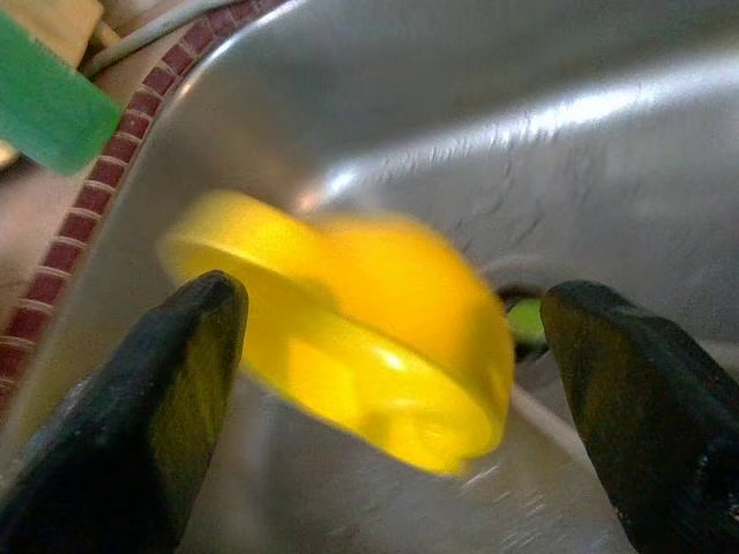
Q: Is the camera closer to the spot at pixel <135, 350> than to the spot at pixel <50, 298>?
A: yes
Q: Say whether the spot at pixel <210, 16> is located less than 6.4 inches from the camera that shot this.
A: no
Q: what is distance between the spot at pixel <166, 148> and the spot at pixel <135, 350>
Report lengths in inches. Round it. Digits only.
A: 10
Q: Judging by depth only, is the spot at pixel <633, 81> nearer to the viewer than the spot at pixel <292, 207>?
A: yes
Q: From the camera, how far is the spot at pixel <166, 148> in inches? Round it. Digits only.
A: 12
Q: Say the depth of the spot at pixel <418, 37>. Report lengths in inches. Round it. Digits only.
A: 10
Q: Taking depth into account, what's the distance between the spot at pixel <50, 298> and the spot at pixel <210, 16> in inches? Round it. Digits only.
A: 8
